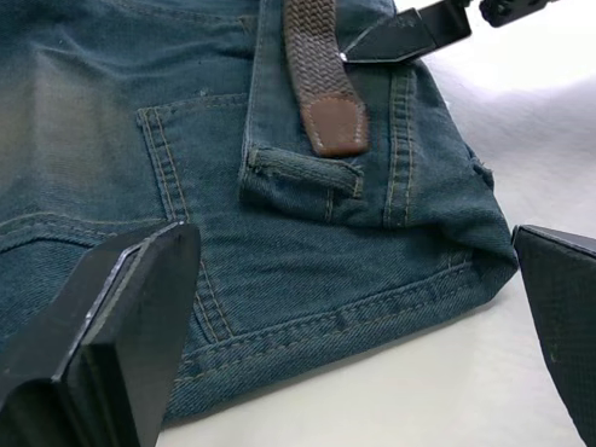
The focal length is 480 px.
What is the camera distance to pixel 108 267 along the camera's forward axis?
0.072 m

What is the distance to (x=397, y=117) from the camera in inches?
9.67

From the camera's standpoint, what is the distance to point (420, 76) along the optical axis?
26.9 centimetres

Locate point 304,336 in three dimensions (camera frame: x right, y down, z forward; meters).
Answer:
(0.002, 0.038, 0.161)

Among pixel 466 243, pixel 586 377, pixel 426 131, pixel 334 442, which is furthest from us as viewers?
pixel 426 131

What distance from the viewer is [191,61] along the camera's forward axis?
26.8 centimetres

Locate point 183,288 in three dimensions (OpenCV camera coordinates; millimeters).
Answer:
(-22, 12, 91)

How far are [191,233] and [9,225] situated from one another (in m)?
0.122

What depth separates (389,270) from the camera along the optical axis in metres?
0.184

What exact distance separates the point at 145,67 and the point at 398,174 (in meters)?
0.146

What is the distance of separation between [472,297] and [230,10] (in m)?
0.240

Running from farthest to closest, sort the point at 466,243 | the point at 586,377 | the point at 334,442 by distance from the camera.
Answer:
the point at 466,243, the point at 334,442, the point at 586,377

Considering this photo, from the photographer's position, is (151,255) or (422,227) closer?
(151,255)

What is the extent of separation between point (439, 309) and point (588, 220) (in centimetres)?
11.3

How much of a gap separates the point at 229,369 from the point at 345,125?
0.431 ft

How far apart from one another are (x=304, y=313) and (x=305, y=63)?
0.150 metres

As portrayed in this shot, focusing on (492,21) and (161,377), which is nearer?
(161,377)

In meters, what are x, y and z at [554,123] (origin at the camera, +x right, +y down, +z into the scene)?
(0.159, -0.062, 0.289)

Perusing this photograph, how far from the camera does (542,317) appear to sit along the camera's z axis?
8.9cm

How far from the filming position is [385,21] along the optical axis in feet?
0.889

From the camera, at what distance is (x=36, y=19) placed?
26.9cm

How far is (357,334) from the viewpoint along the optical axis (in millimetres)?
164
